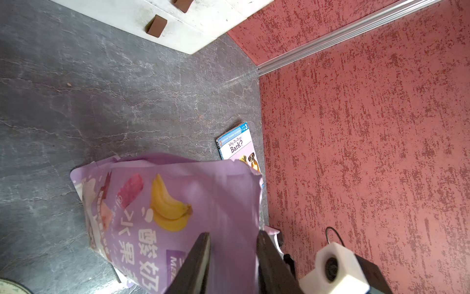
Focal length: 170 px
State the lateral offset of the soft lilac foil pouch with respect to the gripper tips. Left: 4.7 centimetres.
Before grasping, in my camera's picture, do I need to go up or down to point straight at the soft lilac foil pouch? Down.
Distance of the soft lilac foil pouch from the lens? 10.5 centimetres.
